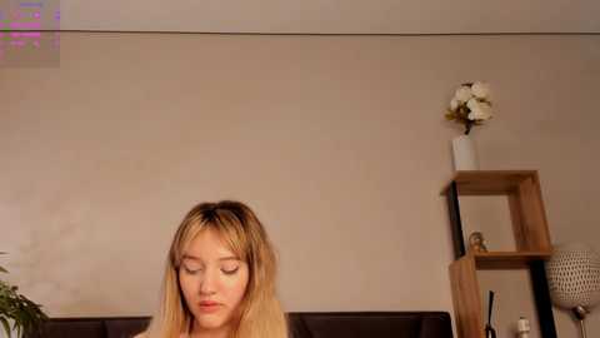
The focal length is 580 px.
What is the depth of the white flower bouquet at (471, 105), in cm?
238.9
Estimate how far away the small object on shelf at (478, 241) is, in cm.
223.1
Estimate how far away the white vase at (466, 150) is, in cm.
235.0
